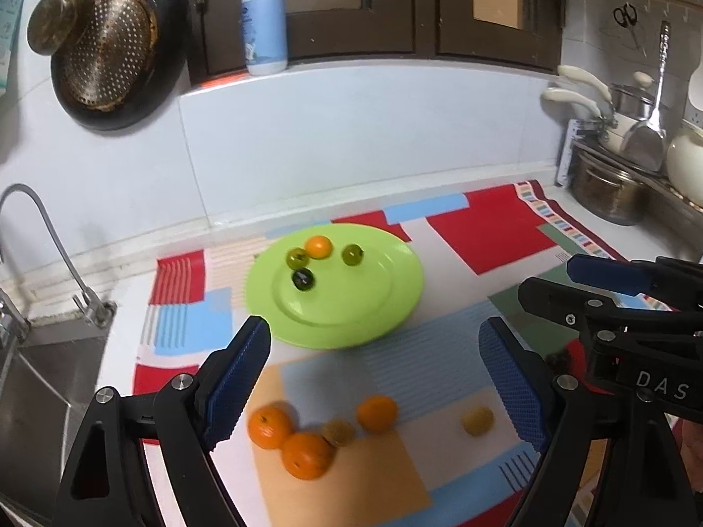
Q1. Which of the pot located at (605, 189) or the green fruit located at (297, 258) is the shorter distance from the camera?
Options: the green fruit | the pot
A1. the green fruit

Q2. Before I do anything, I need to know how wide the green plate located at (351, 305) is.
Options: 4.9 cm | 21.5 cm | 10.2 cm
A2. 21.5 cm

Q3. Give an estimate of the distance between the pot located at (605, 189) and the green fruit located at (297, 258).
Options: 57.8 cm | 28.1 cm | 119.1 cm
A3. 57.8 cm

